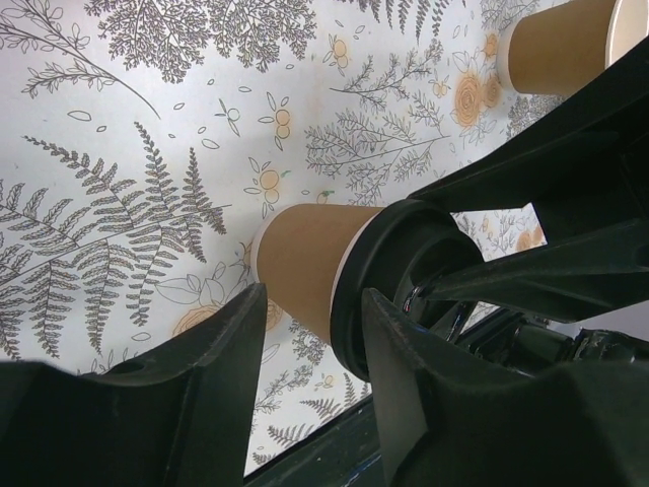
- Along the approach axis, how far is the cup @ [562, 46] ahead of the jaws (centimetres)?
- approx. 24.2 centimetres
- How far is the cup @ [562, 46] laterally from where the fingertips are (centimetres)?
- 19.5 centimetres to the right
